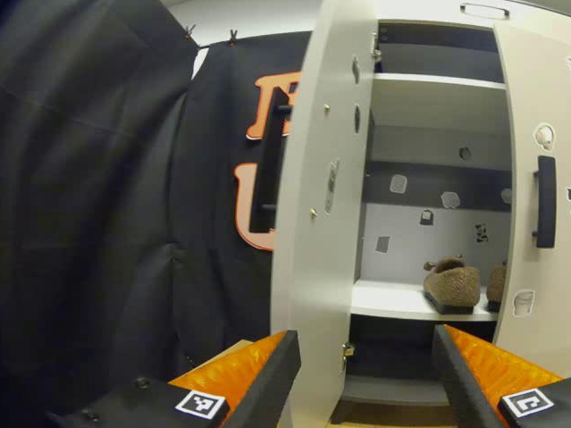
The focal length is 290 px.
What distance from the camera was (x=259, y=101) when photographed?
115.6cm

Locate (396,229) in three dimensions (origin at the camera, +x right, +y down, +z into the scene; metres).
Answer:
(0.276, 0.046, 0.681)

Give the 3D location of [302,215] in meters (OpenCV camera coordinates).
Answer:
(0.014, 0.002, 0.237)

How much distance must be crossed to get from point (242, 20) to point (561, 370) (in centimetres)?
209.4

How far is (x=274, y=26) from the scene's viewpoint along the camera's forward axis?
1243mm

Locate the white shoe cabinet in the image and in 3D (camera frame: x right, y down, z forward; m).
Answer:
[433,46], at (0.320, -0.455, 0.502)

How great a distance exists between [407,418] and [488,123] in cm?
89.7

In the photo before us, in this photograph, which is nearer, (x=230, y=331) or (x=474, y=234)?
(x=474, y=234)

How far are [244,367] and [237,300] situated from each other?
3.841 ft

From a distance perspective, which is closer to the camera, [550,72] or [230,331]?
[550,72]

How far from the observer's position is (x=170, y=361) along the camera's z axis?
3.531 ft

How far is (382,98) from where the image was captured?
557 mm

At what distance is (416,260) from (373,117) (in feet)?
1.417

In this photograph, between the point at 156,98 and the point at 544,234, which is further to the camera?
the point at 156,98

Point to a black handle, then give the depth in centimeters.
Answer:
(545, 201), 28.0 centimeters

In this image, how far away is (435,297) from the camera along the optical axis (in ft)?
1.306

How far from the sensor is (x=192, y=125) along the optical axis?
1184 mm

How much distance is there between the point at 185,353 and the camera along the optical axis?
3.707 ft

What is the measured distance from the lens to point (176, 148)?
1.154 metres
